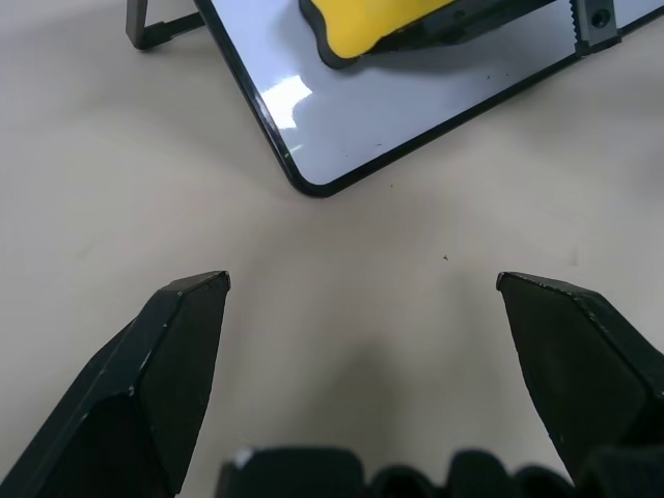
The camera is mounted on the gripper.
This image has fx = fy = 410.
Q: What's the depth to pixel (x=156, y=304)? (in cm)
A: About 7.2 centimeters.
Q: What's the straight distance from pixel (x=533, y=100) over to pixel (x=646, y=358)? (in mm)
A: About 142 millimeters, straight-line.
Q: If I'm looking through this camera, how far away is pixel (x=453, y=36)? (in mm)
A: It's about 132 millimeters away.
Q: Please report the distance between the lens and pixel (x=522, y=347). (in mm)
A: 92 millimeters, roughly.
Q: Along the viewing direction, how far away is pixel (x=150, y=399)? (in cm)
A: It's roughly 6.1 centimeters from the lens.
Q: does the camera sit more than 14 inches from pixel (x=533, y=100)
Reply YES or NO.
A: NO.
